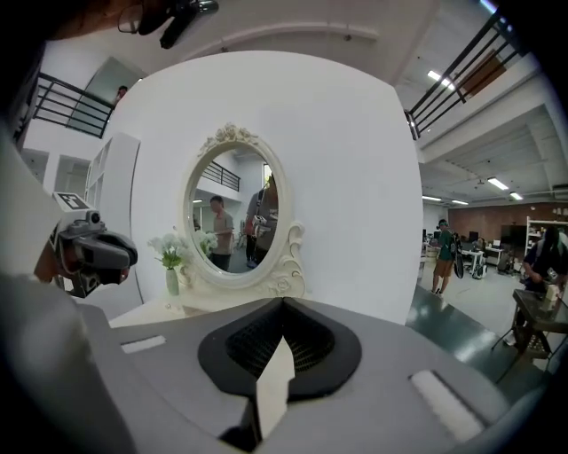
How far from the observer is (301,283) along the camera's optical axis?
0.535 m

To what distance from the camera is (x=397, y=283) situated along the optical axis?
53.1 centimetres

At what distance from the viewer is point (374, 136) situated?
0.483 meters

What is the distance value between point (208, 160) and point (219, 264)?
0.517 metres

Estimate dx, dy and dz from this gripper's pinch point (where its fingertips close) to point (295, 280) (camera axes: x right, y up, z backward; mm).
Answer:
(56, -155, -418)

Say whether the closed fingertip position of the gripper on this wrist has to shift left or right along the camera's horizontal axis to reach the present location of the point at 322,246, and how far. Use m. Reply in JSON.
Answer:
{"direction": "right", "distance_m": 0.165}

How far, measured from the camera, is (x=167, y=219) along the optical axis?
61.3cm

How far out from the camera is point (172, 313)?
494 mm

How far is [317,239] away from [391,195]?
1.329 feet

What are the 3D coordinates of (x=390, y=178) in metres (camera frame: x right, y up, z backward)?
(0.489, 0.233, -0.496)

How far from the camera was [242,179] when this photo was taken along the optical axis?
1.824 feet

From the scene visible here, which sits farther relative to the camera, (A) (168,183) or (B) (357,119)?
(A) (168,183)

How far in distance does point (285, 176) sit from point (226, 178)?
0.273 meters

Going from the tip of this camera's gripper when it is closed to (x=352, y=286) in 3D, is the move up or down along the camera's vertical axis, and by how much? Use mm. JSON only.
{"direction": "down", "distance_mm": 205}

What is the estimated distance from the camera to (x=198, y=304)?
520 millimetres

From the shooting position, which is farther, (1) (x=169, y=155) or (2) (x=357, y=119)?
(1) (x=169, y=155)

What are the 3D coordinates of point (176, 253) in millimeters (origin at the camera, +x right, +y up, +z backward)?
(-504, -110, -525)

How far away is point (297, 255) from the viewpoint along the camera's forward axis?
1.752 feet

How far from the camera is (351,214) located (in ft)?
1.699

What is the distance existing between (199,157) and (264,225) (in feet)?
1.559

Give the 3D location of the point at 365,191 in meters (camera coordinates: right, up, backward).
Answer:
(0.345, 0.160, -0.508)

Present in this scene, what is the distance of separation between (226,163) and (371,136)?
27.09 inches

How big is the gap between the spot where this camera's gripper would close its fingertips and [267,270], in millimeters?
444

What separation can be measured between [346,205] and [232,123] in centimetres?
64.6
